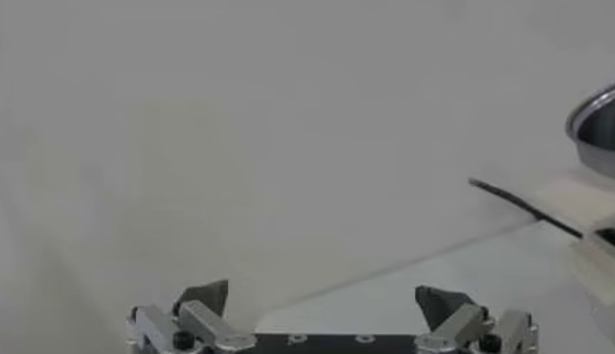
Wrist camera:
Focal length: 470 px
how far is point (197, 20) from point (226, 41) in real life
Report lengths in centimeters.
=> 5 centimeters.
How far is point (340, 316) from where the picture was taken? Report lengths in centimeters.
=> 64 centimeters.
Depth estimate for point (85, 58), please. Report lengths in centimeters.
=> 63 centimeters.
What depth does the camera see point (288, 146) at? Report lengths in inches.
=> 26 inches.
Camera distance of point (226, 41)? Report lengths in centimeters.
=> 62 centimeters.
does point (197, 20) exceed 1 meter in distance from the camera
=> Nope.
